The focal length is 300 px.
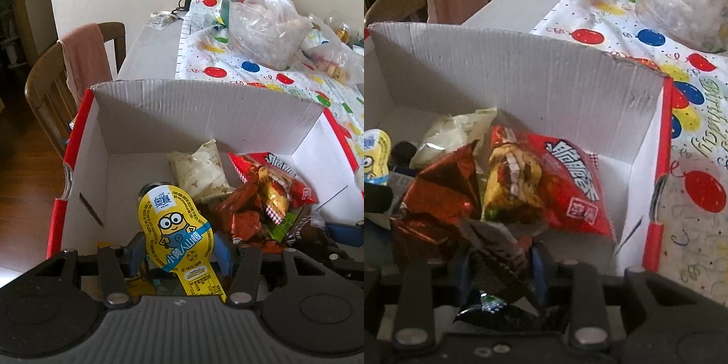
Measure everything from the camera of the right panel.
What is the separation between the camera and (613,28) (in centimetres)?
42.3

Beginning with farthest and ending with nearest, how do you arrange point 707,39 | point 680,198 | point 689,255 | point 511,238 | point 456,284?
point 707,39 → point 680,198 → point 689,255 → point 511,238 → point 456,284

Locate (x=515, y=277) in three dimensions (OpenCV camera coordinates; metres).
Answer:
(-0.012, 0.041, 0.127)

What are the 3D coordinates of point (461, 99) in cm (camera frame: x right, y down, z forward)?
(-8.1, -8.2, 28.2)

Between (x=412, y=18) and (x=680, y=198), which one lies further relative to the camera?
(x=412, y=18)

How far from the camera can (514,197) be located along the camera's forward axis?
190mm

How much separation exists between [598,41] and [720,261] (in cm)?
33.3

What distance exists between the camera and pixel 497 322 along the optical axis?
0.167 m

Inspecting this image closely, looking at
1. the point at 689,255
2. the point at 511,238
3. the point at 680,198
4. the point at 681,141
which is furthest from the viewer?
the point at 681,141

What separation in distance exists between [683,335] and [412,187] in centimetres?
17.8

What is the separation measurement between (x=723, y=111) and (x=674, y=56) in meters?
0.118

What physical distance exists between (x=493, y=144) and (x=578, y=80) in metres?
0.084

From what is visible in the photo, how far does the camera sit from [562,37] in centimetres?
40.6

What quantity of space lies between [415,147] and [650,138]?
210 mm

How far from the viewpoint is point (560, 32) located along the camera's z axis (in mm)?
412

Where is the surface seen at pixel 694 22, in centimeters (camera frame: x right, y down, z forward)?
(24.3, -24.5, 39.1)

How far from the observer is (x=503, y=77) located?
0.249 metres

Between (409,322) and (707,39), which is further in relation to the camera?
(707,39)

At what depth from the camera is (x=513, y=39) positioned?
0.711ft

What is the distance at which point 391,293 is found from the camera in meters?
0.080

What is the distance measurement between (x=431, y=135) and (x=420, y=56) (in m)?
0.080

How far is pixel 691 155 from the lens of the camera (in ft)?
0.980

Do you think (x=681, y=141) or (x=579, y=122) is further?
(x=681, y=141)
